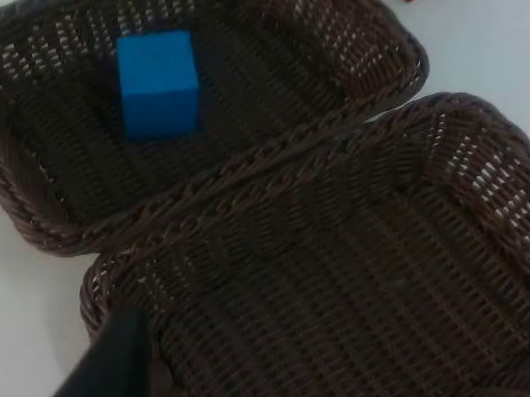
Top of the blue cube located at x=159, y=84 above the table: 7.0 cm.
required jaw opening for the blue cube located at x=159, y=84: 5.0 cm.
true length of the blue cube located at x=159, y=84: 7.1 cm.
